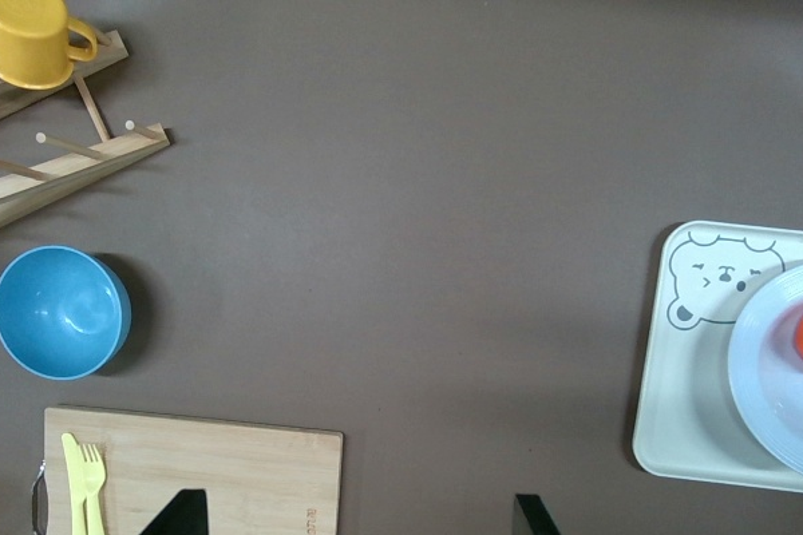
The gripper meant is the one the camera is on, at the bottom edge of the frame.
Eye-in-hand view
L/R offset from the jaws to the pale wooden cutting board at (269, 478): Left 12.5 centimetres
remaining end effector advance to the pale wooden cutting board: 38.6 centimetres
